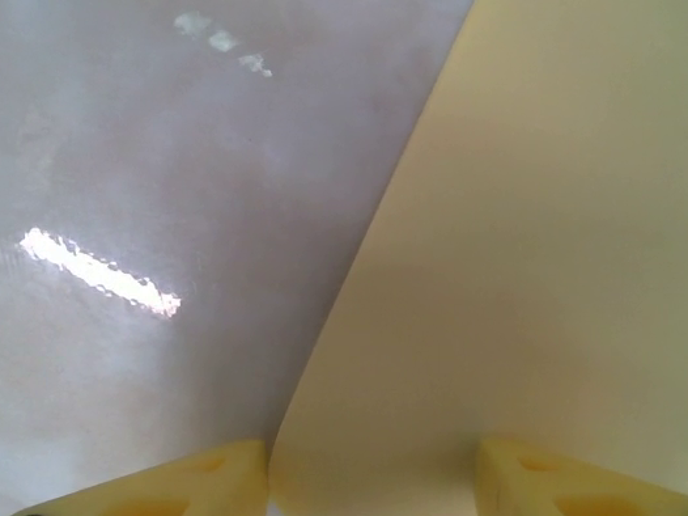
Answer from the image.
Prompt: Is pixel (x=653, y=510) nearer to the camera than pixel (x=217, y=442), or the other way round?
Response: pixel (x=653, y=510)

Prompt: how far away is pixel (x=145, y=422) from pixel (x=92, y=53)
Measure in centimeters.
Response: 6.0 cm

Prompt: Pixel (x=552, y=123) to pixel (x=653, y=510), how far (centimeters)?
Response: 5.3 cm

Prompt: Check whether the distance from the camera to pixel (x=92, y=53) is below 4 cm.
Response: no

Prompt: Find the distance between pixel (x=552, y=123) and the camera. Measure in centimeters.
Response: 7.3 cm

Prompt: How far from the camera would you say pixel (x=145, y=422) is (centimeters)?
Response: 9.1 cm

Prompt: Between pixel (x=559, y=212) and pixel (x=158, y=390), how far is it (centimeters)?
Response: 7.2 cm

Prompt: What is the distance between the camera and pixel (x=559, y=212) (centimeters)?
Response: 7.7 cm

